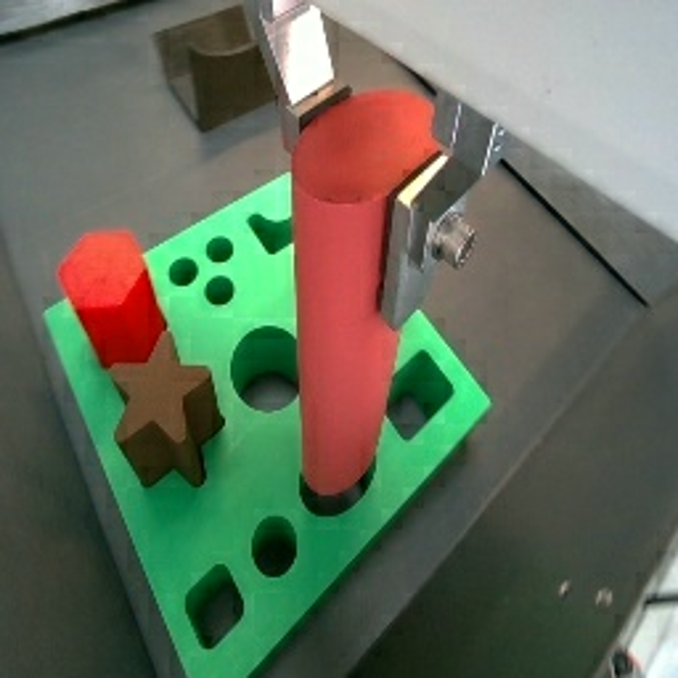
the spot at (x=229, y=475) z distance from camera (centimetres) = 25.7
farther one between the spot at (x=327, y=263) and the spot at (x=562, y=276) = spot at (x=562, y=276)
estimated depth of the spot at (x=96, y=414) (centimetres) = 26.4
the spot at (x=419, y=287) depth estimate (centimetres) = 13.7
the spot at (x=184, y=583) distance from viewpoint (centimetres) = 22.9
